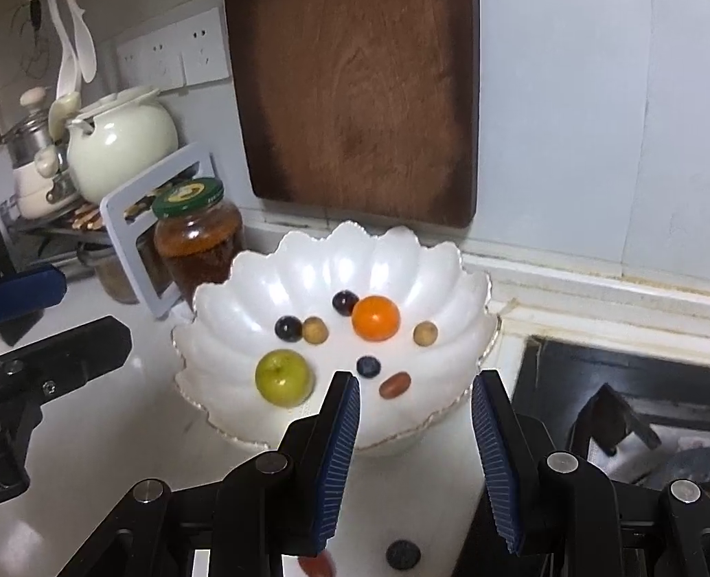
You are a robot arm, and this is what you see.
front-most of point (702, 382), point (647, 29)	point (647, 29)
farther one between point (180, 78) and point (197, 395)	point (180, 78)
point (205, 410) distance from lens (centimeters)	29
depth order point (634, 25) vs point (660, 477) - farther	point (634, 25)
